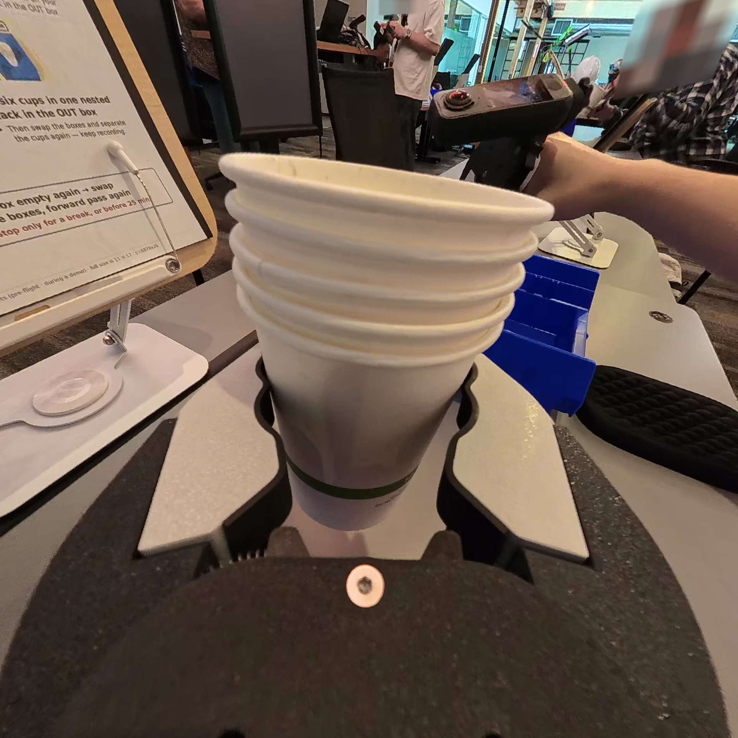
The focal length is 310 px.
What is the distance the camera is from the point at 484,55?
4.770 m

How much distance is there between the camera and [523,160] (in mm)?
280

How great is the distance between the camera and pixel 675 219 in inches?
10.92

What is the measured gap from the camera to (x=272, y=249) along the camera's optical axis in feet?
0.219

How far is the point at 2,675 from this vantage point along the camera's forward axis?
0.140 ft

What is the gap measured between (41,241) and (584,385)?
445 mm

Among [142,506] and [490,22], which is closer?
[142,506]

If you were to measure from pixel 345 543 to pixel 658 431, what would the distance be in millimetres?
343

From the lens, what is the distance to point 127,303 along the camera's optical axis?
30.5 centimetres

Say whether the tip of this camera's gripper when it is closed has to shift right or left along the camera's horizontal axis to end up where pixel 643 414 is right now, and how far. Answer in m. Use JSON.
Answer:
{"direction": "right", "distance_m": 0.306}

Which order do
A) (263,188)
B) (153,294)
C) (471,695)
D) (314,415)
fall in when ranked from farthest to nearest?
(153,294), (314,415), (263,188), (471,695)

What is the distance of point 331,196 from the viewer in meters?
0.055

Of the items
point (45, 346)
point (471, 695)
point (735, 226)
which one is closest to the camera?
point (471, 695)

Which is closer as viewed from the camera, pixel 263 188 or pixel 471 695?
pixel 471 695

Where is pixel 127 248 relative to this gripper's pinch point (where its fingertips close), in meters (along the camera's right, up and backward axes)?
(-0.193, 0.089, -0.103)

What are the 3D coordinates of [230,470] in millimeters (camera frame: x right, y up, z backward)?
(-33, -24, -72)

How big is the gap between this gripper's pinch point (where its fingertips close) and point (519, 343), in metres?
0.212

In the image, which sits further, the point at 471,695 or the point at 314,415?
the point at 314,415

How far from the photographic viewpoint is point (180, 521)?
6.2cm

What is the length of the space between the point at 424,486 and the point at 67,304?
1.007 ft

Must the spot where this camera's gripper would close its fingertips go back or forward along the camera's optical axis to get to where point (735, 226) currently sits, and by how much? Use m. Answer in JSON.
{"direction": "forward", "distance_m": 0.111}

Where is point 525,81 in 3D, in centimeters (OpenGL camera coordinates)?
(13.0, 23.9, -25.7)

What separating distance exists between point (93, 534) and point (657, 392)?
0.507 metres

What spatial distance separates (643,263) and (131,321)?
1105 mm

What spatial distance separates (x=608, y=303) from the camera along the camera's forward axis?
0.560 metres

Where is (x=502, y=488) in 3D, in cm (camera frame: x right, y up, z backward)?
(3.0, -2.7, -7.0)

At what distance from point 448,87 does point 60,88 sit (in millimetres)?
5809
